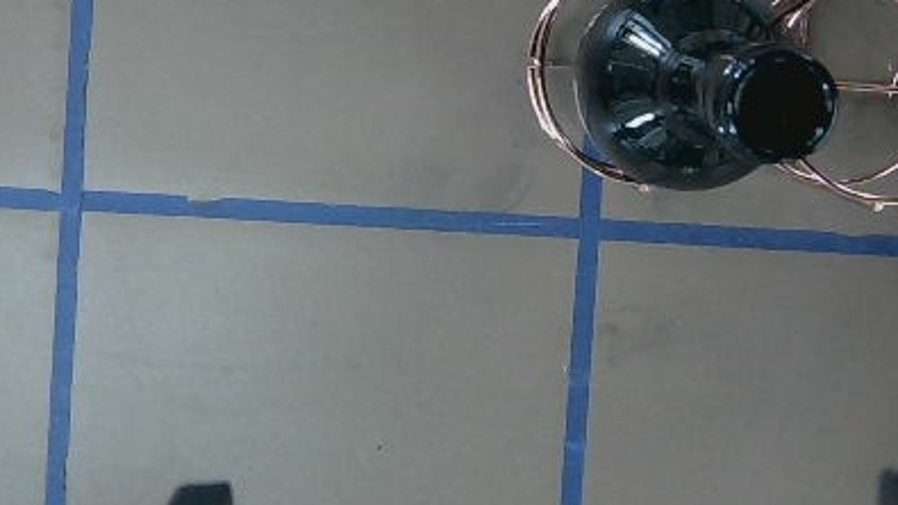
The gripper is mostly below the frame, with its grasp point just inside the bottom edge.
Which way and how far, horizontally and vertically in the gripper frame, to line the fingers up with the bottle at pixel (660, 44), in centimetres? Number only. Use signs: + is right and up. [4.5, 6.4]
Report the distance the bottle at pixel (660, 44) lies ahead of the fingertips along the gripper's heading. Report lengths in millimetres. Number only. 167
